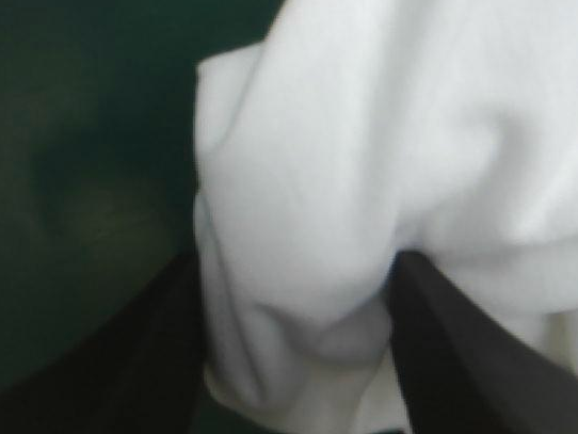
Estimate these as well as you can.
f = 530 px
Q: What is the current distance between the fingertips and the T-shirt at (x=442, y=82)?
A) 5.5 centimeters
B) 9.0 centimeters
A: A
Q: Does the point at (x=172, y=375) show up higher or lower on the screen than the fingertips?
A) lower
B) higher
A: A
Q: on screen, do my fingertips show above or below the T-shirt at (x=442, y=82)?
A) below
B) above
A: A
